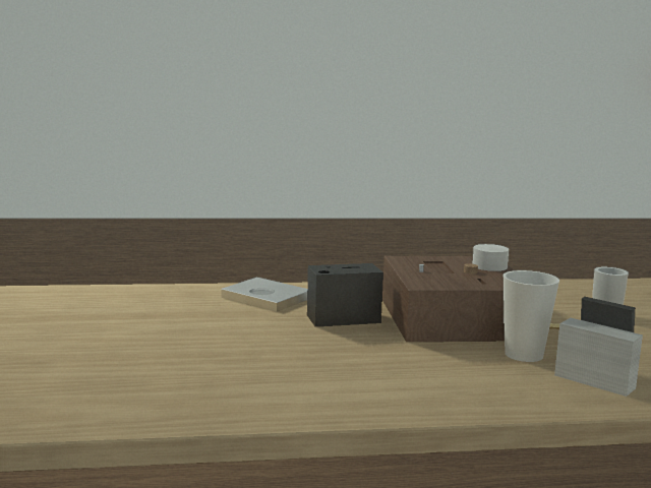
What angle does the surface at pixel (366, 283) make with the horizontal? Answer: Approximately 90 deg.
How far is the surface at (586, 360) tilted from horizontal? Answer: Approximately 90 deg.
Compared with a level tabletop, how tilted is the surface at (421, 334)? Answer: Approximately 90 deg.
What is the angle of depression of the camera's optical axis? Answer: Approximately 13 deg.
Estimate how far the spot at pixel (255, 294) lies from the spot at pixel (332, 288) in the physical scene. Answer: Approximately 0.166 meters.
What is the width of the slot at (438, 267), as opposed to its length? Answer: Approximately 0.032 meters.
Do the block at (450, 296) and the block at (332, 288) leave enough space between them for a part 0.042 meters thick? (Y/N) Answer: N.
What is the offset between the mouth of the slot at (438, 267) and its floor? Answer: Approximately 0.004 meters.
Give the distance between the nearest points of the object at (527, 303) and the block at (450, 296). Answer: Approximately 0.019 meters.
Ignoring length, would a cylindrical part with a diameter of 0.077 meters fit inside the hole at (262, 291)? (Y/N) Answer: N.
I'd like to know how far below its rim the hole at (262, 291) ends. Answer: Approximately 0.004 meters.
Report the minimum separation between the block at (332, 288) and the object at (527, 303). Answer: Approximately 0.179 meters.
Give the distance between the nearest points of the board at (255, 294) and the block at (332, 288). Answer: Approximately 0.045 meters.
